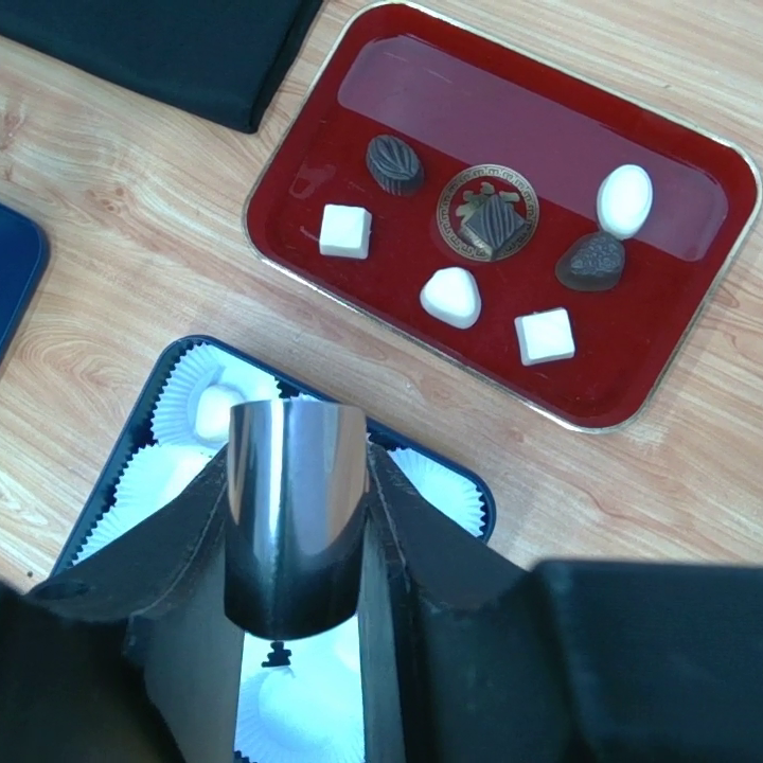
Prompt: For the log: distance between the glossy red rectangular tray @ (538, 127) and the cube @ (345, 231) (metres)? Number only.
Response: 0.122

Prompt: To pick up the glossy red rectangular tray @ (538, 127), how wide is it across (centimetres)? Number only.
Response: 16.4

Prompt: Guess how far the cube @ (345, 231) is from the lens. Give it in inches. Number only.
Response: 14.9

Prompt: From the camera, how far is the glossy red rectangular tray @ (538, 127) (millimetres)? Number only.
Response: 378

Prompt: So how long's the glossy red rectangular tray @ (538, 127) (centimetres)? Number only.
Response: 23.9

